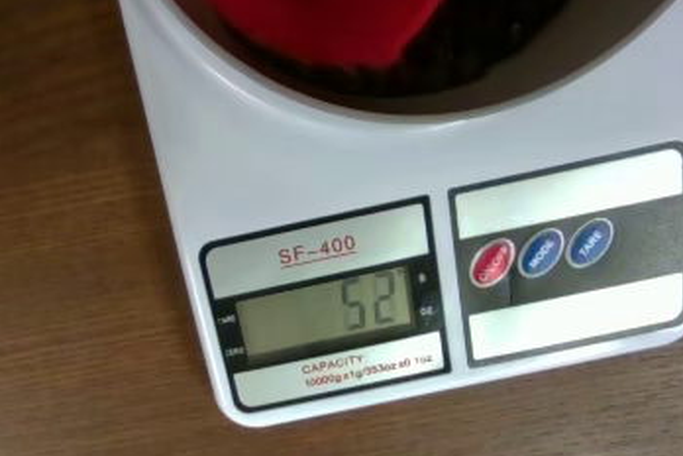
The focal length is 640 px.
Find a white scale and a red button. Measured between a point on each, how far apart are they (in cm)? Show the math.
White scale: at (438, 252), depth ≈ 18.8 cm
Red button: at (495, 256), depth ≈ 18.8 cm
Gap across the image ≈ 1.7 cm
Depth gap = 18.8 - 18.8 = 0.0 cm
Total distance = √(gap across the image² + depth gap²) = √(1.7² + 0.0²) = 1.7 cm
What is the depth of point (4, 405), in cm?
22.1
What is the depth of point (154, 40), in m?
0.173
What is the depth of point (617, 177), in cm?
18.1
